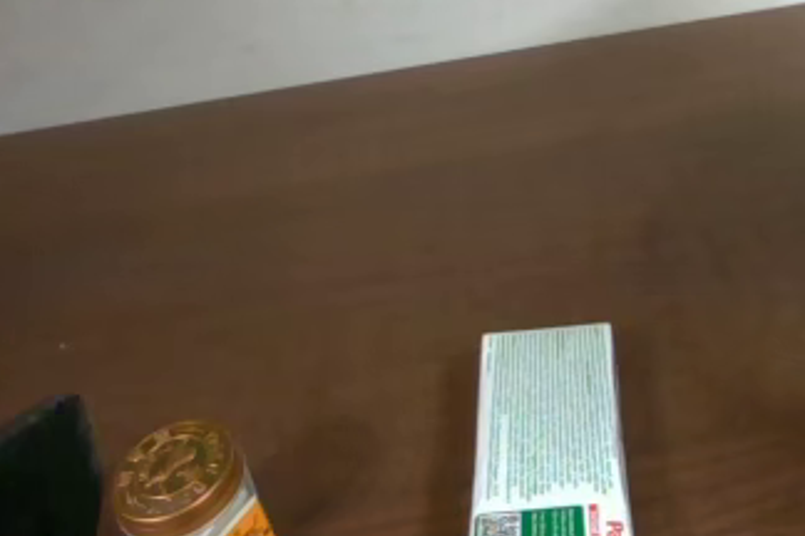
To line up with the small gold-lidded jar, should the gripper slide right or left?
=> Left.
In terms of the image's left and right, which way does the green-and-white box at (550,514) go to reach the small gold-lidded jar?
=> Left.
which vertical way in the frame should the gripper move to line up with the small gold-lidded jar?
=> Down.
